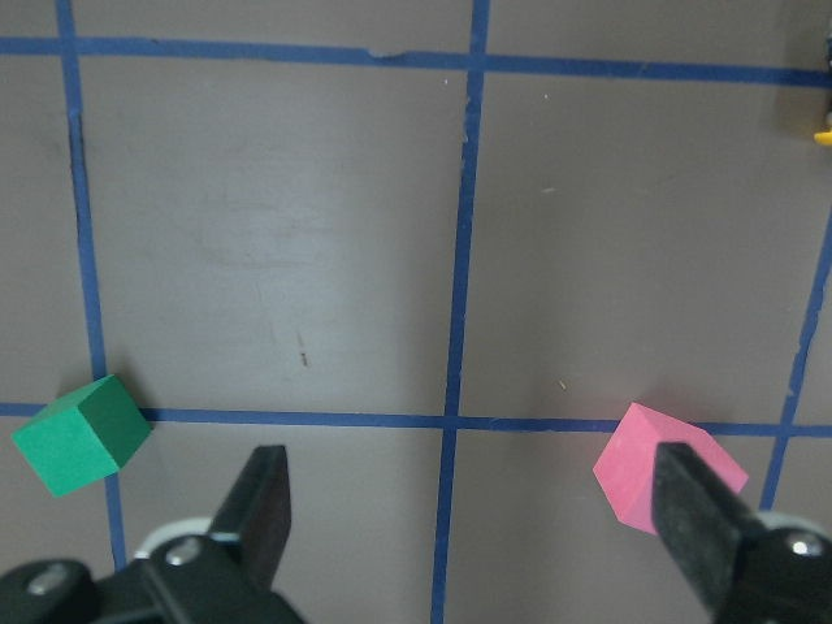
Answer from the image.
Prompt: What lateral offset do the fingertips have to make up to be aligned with the green cube at <76, 442>? Use a full sentence.
Response: The left/right displacement of the green cube at <76, 442> relative to the tool tip is 22.8 centimeters to the left.

Prompt: how far left right up down to get on the pink cube at <622, 468>
Use a full sentence.
Response: The in-plane displacement between the gripper axis and the pink cube at <622, 468> amounts to 11.2 centimeters to the right and 11.4 centimeters down.

